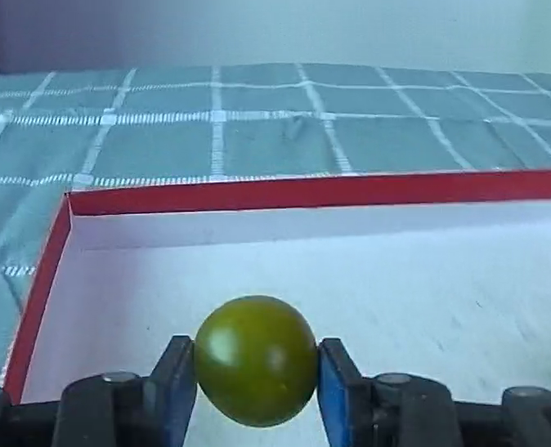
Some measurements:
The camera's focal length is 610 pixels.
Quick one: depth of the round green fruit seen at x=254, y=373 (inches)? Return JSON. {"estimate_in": 5.3}
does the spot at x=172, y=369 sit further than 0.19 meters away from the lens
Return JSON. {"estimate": false}
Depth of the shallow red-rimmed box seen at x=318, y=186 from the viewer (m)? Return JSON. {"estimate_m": 0.328}
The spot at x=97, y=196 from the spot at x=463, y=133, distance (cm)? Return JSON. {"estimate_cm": 31.4}
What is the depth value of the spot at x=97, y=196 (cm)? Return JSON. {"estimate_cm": 31.0}
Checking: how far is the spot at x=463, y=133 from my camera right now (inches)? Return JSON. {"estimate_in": 19.3}
